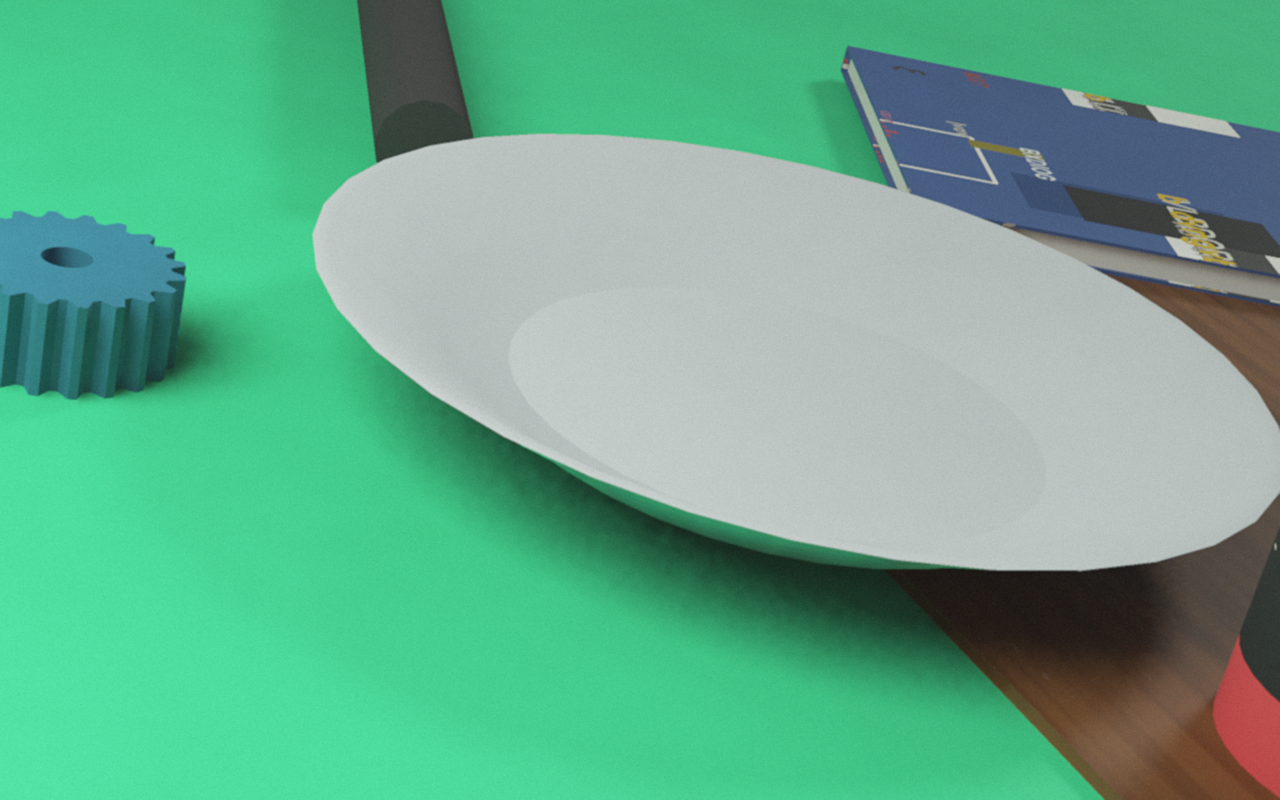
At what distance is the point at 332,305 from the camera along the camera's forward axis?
49.0cm

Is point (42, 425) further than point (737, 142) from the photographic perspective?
No

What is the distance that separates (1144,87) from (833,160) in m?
0.212

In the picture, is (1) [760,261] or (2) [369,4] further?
(2) [369,4]

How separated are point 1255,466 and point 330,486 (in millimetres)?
185

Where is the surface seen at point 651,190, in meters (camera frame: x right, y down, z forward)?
(0.003, -0.051, 0.542)

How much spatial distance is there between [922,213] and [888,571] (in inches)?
5.76

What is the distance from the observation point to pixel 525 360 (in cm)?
46.8

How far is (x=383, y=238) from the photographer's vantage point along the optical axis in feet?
1.549

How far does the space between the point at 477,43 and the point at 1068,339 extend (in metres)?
0.250

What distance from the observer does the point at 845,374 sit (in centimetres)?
49.8

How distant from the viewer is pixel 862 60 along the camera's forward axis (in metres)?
0.726

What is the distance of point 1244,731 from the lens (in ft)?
1.274

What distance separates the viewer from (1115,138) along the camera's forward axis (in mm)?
706

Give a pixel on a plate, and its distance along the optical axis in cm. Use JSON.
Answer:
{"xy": [797, 355], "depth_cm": 50.3}

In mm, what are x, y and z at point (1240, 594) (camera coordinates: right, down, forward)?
(121, 39, 450)

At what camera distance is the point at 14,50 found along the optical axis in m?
0.596

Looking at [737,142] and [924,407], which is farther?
[737,142]
